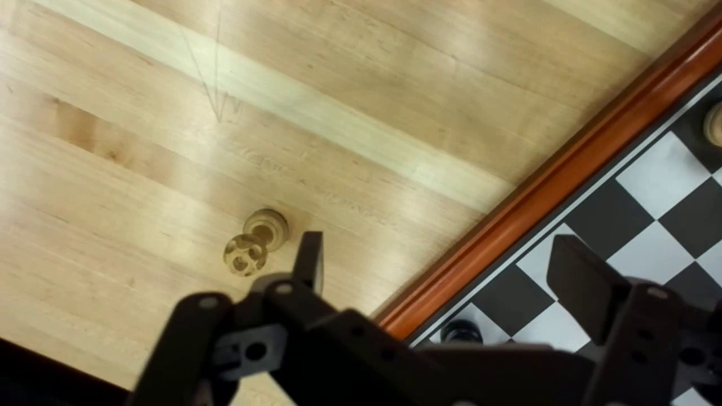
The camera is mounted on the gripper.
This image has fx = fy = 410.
the surface at (196, 62) distance from lens: 26.7 cm.
depth of the surface at (425, 339): 28.8 cm.
d(the surface at (457, 314), the surface at (196, 62)): 24.0 cm.
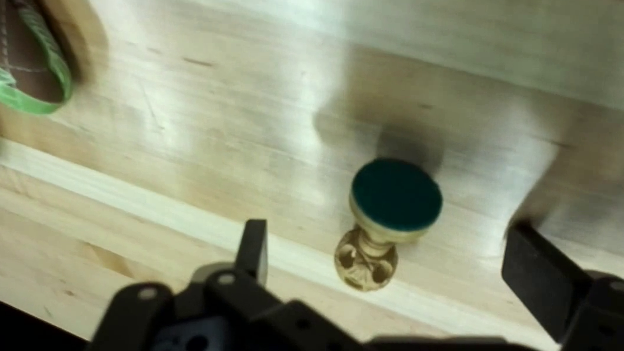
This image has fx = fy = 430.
the surface at (320, 15) distance from lens: 12.4 cm.
depth of the surface at (230, 146): 17.3 cm.
d(the surface at (21, 50), the surface at (544, 73)): 16.9 cm.
